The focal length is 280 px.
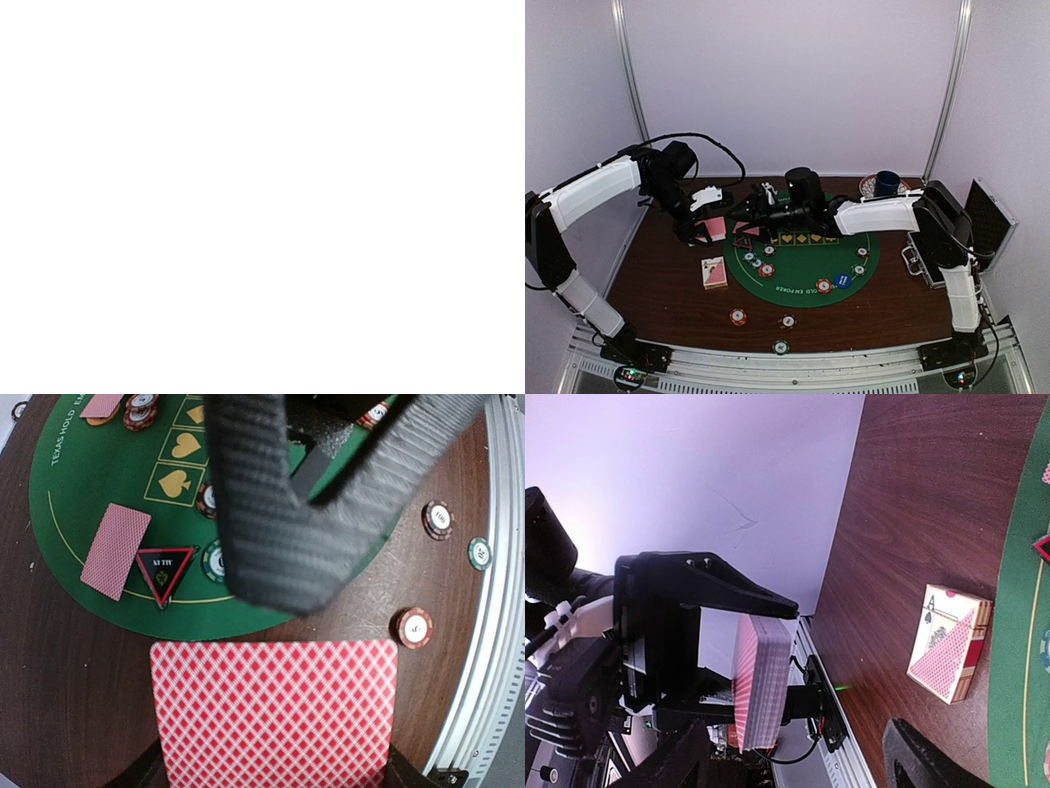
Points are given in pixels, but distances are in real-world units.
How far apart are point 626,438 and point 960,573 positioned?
0.55m

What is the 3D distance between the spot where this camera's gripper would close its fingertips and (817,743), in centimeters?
41.5

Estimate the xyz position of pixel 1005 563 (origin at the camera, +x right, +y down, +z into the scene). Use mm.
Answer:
(164, -20, 170)

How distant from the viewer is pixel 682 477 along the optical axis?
1.498ft

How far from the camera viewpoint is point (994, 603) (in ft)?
0.59

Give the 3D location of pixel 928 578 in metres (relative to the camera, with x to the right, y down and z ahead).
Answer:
(0.140, -0.011, 0.263)

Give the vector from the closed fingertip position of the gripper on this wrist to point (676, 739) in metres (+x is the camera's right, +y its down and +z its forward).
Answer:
(-0.039, -0.006, -0.017)

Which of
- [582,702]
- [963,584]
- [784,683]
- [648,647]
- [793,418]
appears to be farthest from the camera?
[793,418]

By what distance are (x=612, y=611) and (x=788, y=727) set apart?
0.65 metres

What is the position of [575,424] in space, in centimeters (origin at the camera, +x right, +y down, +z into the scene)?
(-41.4, -31.5, 35.1)

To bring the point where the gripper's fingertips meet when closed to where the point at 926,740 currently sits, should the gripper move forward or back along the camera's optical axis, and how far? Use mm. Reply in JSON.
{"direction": "back", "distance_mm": 20}

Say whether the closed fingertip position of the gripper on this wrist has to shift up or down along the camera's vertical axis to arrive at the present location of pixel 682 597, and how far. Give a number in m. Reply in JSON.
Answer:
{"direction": "up", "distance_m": 0.050}

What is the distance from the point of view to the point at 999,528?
17.6 centimetres

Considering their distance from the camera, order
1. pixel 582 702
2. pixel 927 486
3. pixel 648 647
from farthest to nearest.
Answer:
pixel 927 486, pixel 648 647, pixel 582 702

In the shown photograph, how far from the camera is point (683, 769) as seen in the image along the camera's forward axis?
75 mm

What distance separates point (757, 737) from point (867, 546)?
324 mm

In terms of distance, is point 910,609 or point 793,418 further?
point 793,418

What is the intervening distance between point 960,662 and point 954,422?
9.12 inches

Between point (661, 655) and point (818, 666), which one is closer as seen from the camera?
point (661, 655)

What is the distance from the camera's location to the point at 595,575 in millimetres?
170

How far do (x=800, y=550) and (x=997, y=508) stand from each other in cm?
41.3

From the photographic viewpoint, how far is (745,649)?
14.2cm

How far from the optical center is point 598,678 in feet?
0.29

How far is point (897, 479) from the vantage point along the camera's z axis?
319mm

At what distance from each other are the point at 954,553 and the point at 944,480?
3.05 inches

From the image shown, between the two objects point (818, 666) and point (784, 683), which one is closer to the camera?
point (784, 683)

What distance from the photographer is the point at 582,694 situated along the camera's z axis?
75 mm
